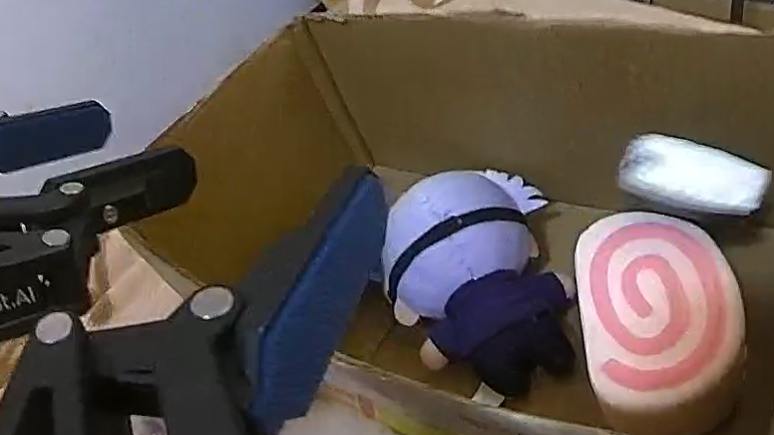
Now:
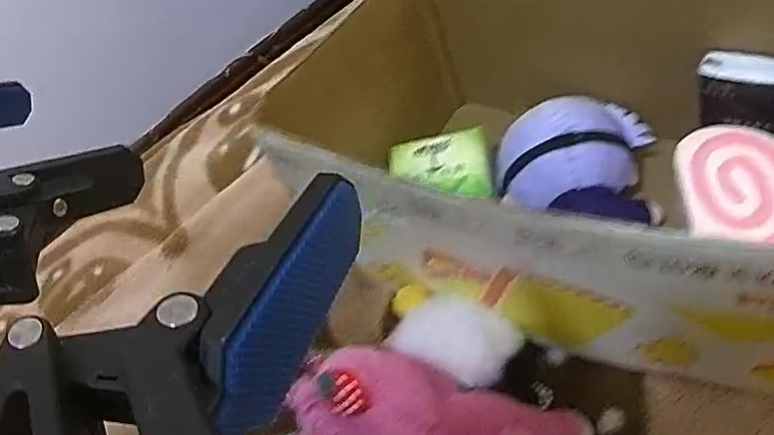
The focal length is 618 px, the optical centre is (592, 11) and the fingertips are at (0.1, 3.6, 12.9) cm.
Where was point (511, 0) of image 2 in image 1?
[404, 57]
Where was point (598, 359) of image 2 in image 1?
out of view
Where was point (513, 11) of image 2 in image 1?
[406, 71]
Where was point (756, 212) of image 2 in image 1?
[663, 332]
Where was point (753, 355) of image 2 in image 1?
out of view
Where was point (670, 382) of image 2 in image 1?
out of view
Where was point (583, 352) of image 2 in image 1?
out of view
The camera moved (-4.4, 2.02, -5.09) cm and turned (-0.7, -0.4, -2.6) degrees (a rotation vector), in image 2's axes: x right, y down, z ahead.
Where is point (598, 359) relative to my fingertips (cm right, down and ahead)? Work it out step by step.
In image 1: out of view, so can't triangulate
Estimated depth ≈ 23.2 cm
Right of the camera ≈ 0.3 cm
Down from the camera ≈ 14.8 cm
Offset = (right, down, depth) − fingertips = (0.3, 14.8, 23.2) − (0.1, 3.6, 12.9) = (0.2, 11.2, 10.3) cm
Would closing now pinch that exact spot? no
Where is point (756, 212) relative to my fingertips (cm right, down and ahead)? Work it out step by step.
In image 1: (663, 332)
Lens distortion: too large to triangulate
Estimated depth ≈ 22.5 cm
Right of the camera ≈ 6.4 cm
Down from the camera ≈ 7.8 cm
Offset = (right, down, depth) − fingertips = (6.4, 7.8, 22.5) − (0.1, 3.6, 12.9) = (6.3, 4.2, 9.6) cm
Would closing now pinch that exact spot? no
